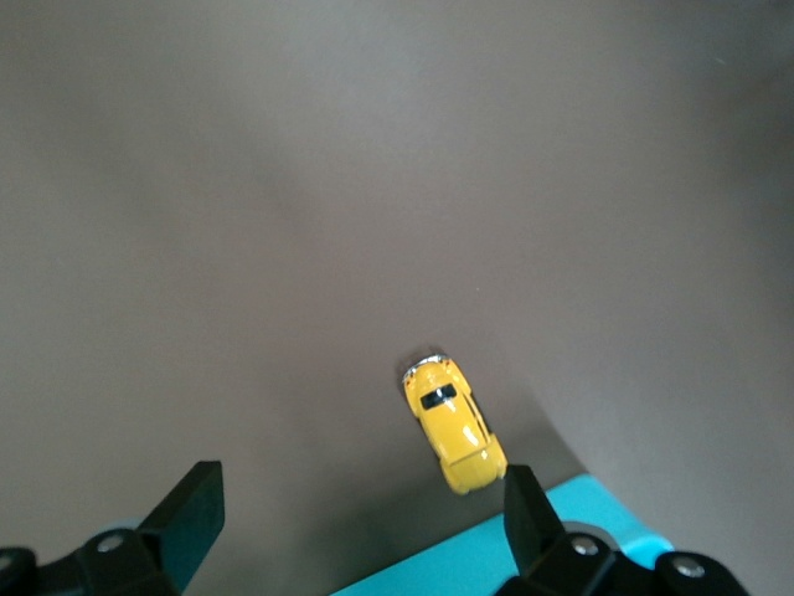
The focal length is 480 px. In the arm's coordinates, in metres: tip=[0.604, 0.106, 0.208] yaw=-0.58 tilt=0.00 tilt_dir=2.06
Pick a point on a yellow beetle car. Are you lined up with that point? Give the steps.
Yellow beetle car: pixel (439, 396)
Where the gripper would land: (384, 348)
Error right in the image: about 0.039 m
Error up in the image: about -0.026 m
Image right, in the arm's axes = (cos(yaw), sin(yaw)) = (cos(-0.58), sin(-0.58)) = (0.836, -0.548)
Image up, in the arm's axes = (-sin(yaw), cos(yaw)) = (0.548, 0.836)
Move = error right * image right + error up * image up = 0.039 * (0.836, -0.548) + (-0.026) * (0.548, 0.836) = (0.018, -0.043) m
New position = tip + move = (0.604, 0.106) + (0.018, -0.043) = (0.622, 0.063) m
Distance to move = sqrt(0.018^2 + (-0.043)^2) = 0.047 m
Lined up (within 0.02 m)? 0.047 >= 0.02, so no
